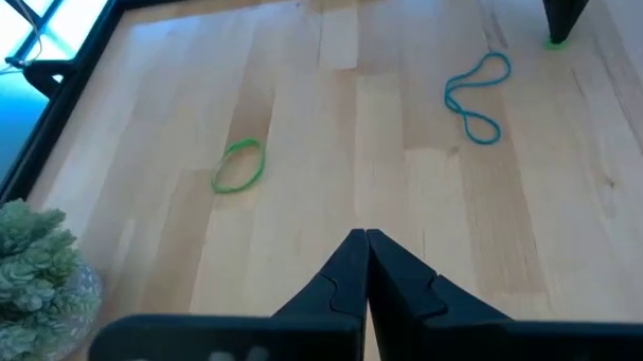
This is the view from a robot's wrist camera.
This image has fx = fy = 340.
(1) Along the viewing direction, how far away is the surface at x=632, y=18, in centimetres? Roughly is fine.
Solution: Estimated at 34 cm.
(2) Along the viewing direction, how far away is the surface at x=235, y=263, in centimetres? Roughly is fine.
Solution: Estimated at 30 cm.
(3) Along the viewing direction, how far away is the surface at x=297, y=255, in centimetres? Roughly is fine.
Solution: Estimated at 29 cm.
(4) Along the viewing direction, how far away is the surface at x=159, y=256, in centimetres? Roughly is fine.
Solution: Estimated at 32 cm.
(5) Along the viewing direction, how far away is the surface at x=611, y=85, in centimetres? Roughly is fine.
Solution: Estimated at 31 cm.
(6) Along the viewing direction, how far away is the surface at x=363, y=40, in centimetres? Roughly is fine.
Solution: Estimated at 41 cm.
